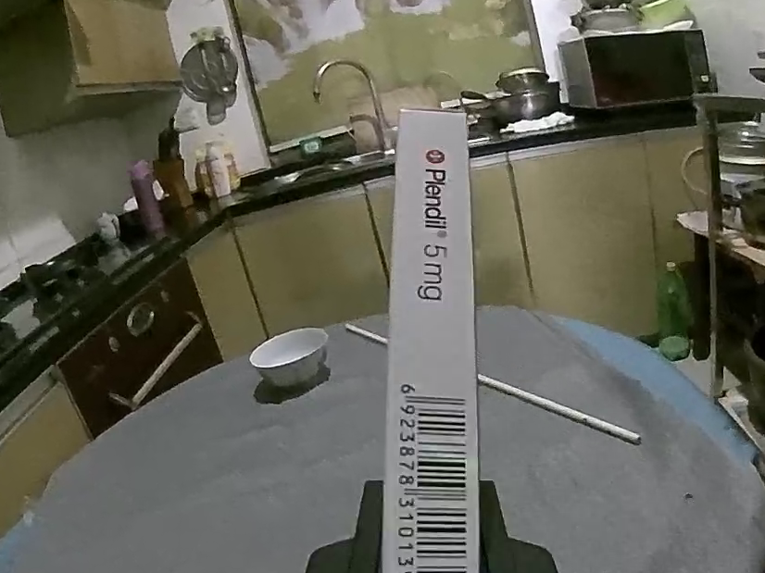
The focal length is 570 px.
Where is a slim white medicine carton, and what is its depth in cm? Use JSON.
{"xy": [432, 365], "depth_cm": 9.4}
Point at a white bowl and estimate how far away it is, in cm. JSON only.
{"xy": [289, 355], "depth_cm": 83.2}
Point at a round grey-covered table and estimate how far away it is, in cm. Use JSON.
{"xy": [236, 512], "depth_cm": 57.9}
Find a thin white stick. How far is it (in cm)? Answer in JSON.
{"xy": [513, 391], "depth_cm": 67.2}
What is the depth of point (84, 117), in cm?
165.8
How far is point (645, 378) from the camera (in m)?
0.635
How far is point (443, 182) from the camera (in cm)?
11.0
